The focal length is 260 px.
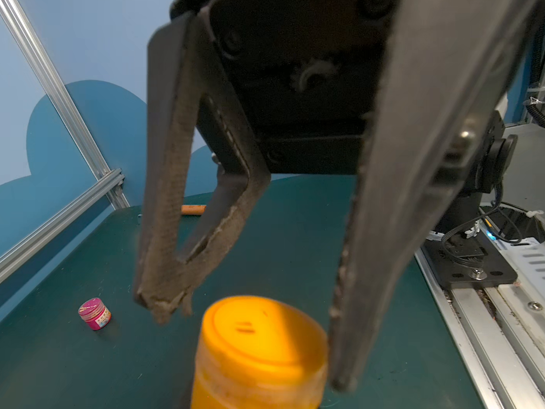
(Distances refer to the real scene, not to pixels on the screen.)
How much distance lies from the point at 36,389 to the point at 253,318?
16.02 inches

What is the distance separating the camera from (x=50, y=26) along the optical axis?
536 mm

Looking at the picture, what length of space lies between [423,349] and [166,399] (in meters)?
0.264

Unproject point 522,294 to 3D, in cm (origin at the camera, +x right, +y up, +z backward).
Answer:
(25.3, -8.7, -29.3)

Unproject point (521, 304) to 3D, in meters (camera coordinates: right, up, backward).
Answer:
(0.245, -0.094, -0.285)

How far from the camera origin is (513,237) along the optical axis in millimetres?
358

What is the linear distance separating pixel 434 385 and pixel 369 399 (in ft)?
0.185

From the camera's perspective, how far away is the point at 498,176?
299mm

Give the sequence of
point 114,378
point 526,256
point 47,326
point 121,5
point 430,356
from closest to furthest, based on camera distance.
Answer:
point 430,356 → point 114,378 → point 526,256 → point 47,326 → point 121,5

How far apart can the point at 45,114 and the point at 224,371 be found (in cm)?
75.0

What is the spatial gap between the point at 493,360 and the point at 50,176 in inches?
31.08

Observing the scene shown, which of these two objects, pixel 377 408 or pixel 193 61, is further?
pixel 377 408

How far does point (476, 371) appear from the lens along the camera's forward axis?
0.240 meters

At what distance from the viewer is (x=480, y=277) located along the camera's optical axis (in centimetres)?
30.8

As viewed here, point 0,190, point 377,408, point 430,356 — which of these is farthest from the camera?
point 0,190

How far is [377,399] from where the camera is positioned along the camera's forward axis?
0.230m

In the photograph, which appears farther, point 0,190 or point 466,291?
point 0,190

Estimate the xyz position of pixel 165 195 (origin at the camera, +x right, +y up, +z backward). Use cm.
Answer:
(-3.5, 0.2, -8.0)

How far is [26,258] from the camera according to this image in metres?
0.437

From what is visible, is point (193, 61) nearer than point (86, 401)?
Yes

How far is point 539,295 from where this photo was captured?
0.954ft

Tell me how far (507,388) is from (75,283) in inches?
24.03

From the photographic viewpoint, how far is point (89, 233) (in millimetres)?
603
